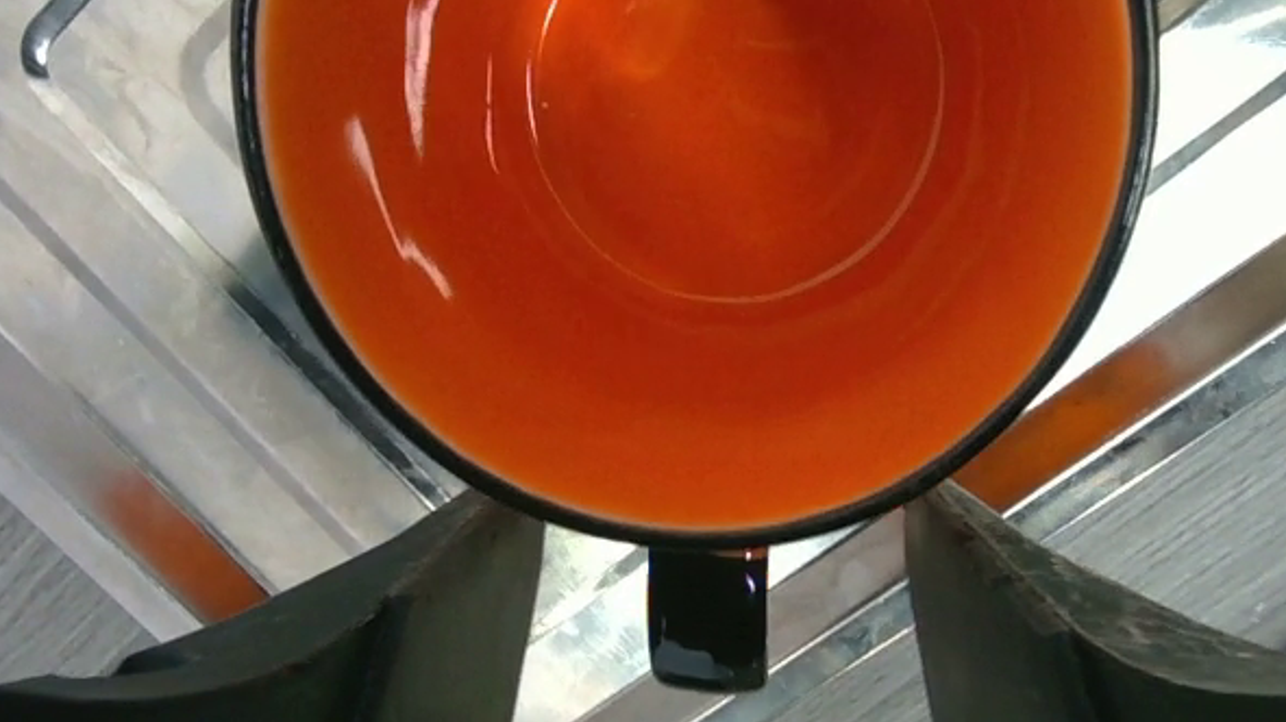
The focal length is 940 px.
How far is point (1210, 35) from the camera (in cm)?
16.1
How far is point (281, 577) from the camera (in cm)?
20.6
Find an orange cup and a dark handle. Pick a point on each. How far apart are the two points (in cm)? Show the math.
Orange cup: pixel (706, 170), depth ≈ 13.7 cm
Dark handle: pixel (708, 616), depth ≈ 11.8 cm
Offset in the image plane ≈ 6.0 cm
Depth offset = 13.7 - 11.8 = 1.9 cm
Total distance = √(offset in the image plane² + depth offset²) = √(6.0² + 1.9²) = 6.3 cm
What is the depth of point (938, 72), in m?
0.120
